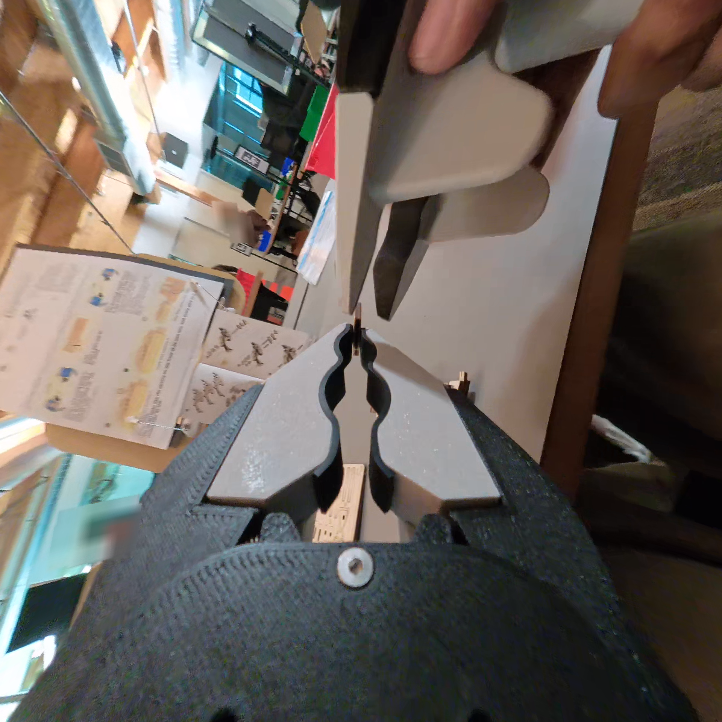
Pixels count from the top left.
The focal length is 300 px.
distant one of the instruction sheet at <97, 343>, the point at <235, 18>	point at <235, 18>
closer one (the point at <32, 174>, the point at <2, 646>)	point at <32, 174>
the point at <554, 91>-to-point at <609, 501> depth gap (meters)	0.16
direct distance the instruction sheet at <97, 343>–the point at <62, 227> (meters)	5.76
